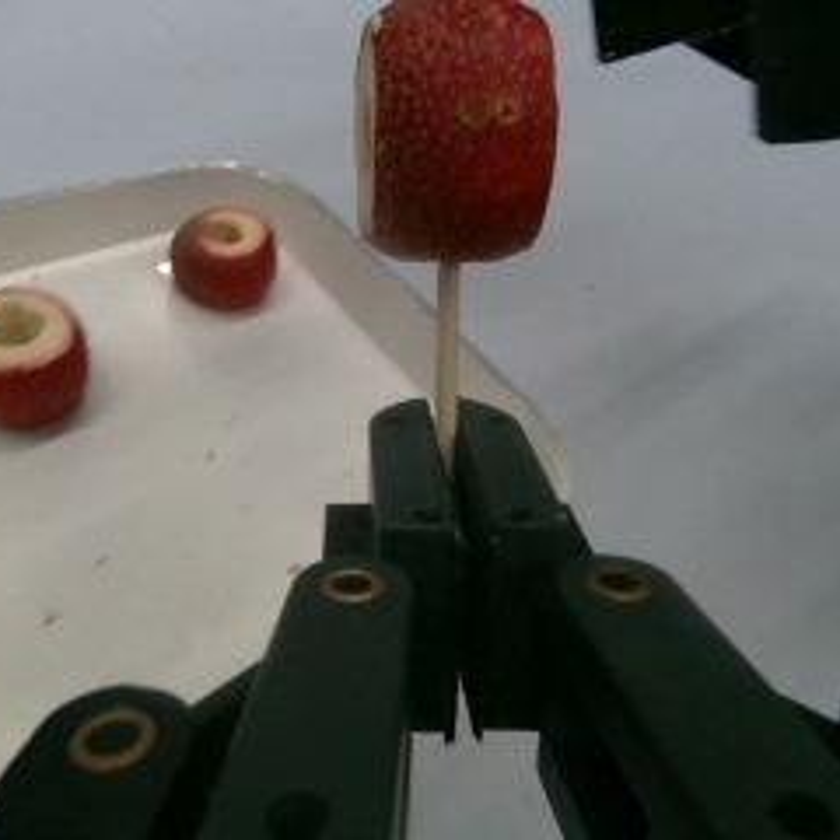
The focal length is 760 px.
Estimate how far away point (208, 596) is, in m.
0.15
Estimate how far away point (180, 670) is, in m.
0.14
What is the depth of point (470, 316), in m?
0.23
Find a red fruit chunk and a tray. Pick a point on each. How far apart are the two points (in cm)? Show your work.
Red fruit chunk: pixel (15, 355), depth ~ 15.9 cm
Tray: pixel (15, 568), depth ~ 15.0 cm
Offset in the image plane ~ 4.3 cm
Depth offset = 15.9 - 15.0 = 0.9 cm
Distance = sqrt(offset in the image plane**2 + depth offset**2) = sqrt(4.3**2 + 0.9**2) = 4.4 cm
